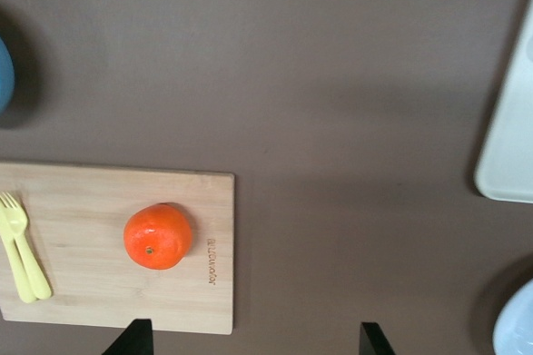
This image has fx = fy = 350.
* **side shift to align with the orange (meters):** 0.122 left
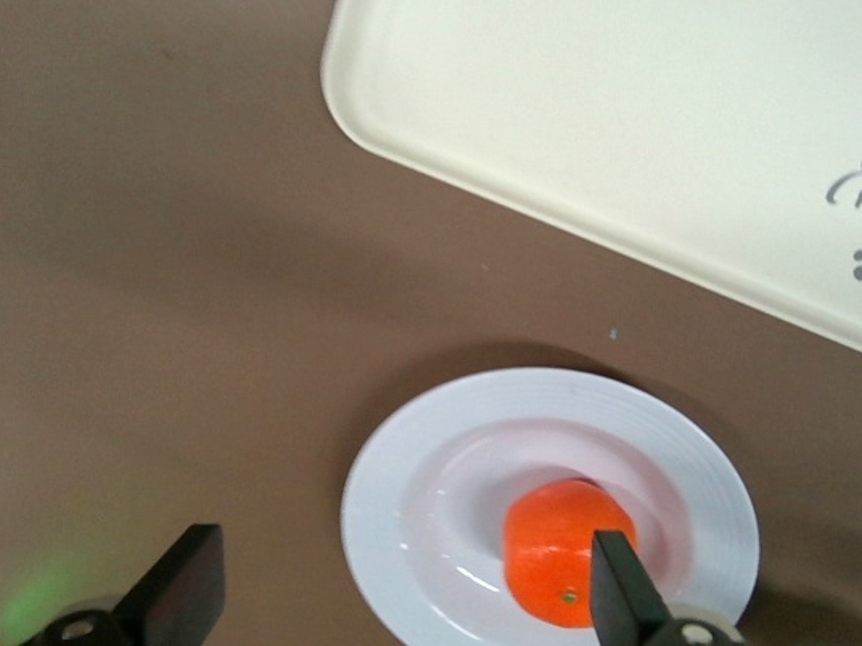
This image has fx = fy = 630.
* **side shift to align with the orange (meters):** 0.062 right
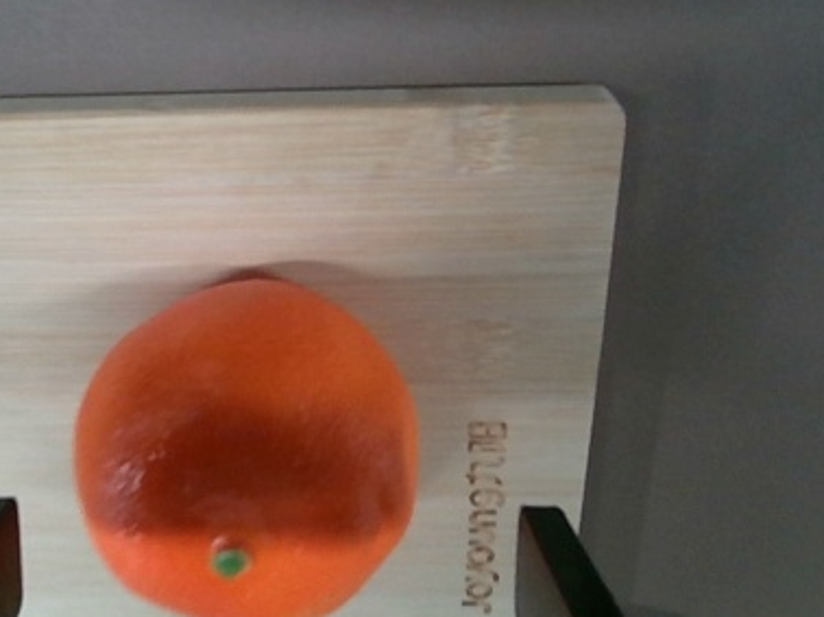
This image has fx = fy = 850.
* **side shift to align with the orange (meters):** 0.005 left
